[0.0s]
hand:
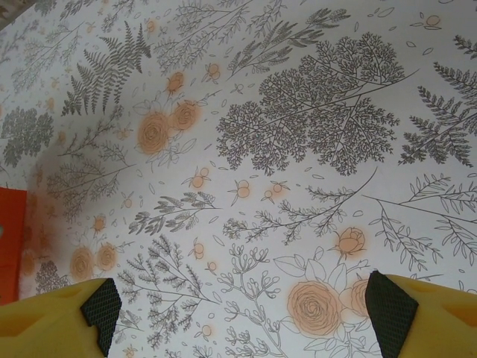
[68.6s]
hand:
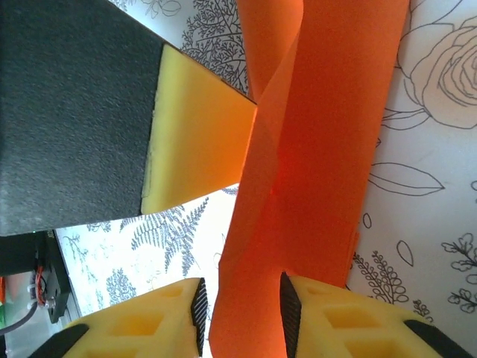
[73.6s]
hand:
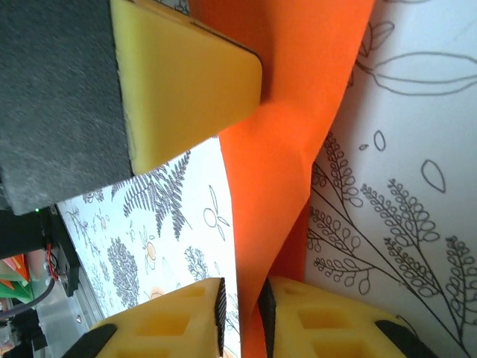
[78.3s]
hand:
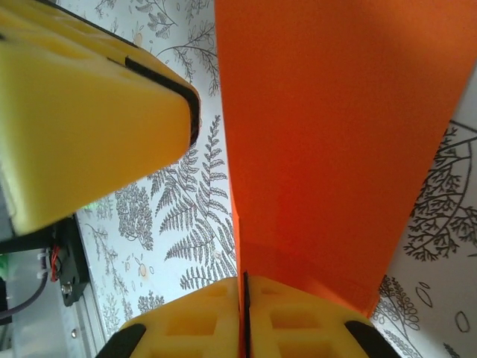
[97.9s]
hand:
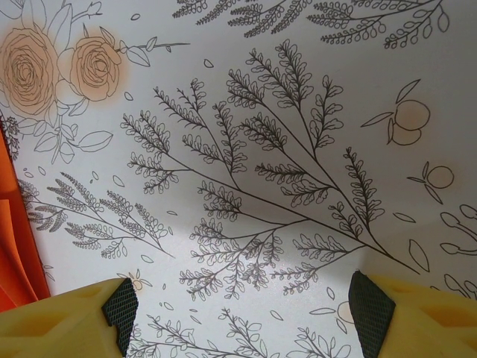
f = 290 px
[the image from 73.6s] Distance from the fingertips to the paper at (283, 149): 4.7 centimeters.
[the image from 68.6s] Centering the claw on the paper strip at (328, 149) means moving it 2.6 centimeters to the right and 4.1 centimeters up.
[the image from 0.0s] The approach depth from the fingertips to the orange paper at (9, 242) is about 23.3 centimeters.
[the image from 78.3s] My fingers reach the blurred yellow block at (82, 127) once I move 3.1 centimeters to the left, 5.7 centimeters up and 1.6 centimeters back.
